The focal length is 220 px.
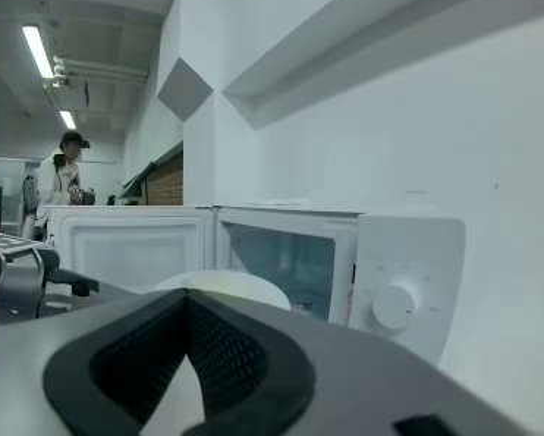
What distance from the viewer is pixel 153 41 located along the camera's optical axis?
2095 mm

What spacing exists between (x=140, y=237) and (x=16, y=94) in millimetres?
5625

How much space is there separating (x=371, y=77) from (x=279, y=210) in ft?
1.572

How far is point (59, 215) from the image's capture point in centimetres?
29.0

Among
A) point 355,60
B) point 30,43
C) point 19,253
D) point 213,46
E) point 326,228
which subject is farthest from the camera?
point 30,43

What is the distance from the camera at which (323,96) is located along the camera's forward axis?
0.663m

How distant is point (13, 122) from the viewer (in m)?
2.310

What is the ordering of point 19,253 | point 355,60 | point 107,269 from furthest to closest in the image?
point 355,60 > point 107,269 > point 19,253

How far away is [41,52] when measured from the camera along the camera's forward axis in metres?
1.216

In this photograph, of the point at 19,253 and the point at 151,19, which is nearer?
the point at 19,253

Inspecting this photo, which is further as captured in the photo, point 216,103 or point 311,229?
point 216,103

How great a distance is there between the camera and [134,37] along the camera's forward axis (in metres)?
1.901

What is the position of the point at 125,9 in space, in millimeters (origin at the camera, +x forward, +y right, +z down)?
(1446, -1458, -2376)

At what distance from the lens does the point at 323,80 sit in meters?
0.651

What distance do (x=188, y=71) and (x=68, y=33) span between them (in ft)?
9.307

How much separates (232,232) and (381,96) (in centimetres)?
51.2

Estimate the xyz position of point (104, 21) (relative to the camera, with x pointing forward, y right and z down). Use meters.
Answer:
(1.408, -1.717, -2.257)

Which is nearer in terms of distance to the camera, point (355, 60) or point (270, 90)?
point (355, 60)

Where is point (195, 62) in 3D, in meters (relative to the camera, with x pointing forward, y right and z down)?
(0.740, -0.275, -0.643)

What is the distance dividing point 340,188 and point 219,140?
19.17 inches

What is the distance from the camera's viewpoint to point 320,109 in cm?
68.0

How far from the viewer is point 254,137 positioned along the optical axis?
0.926 meters

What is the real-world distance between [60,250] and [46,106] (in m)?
5.596
